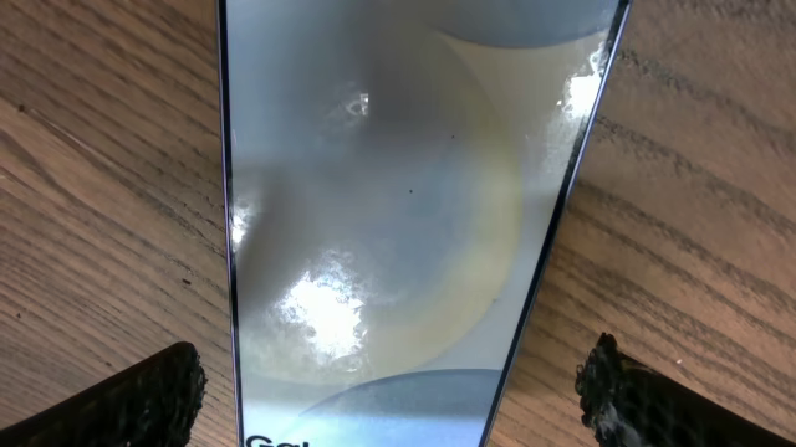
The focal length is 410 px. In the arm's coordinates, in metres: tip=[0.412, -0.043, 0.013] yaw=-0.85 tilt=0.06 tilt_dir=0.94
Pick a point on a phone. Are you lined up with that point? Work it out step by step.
Phone: pixel (411, 104)
Going straight down, the gripper lands at: (396, 334)
Gap right in the picture ≈ 0.003 m
Gap up in the picture ≈ 0.058 m
Picture right, in the arm's axes = (cos(yaw), sin(yaw)) = (cos(-0.85), sin(-0.85)) = (0.660, -0.751)
Picture up, in the arm's axes = (-sin(yaw), cos(yaw)) = (0.751, 0.660)
Move = gap right × picture right + gap up × picture up = 0.003 × (0.660, -0.751) + 0.058 × (0.751, 0.660) = (0.046, 0.036) m
New position = tip + move = (0.412, -0.043) + (0.046, 0.036) = (0.458, -0.007) m
Distance to move = √(0.046² + 0.036²) = 0.058 m
Lined up (within 0.02 m)? 0.058 ≥ 0.02, so no
